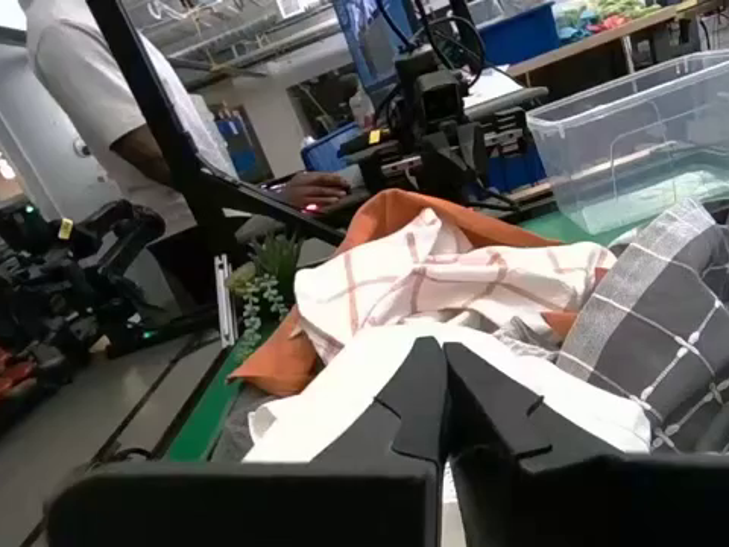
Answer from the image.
To line up with the orange towel at (391, 204), the gripper must shift left.
Moving straight along its axis, the tool tip reaches the level of the orange towel at (391, 204) after 37.5 cm.
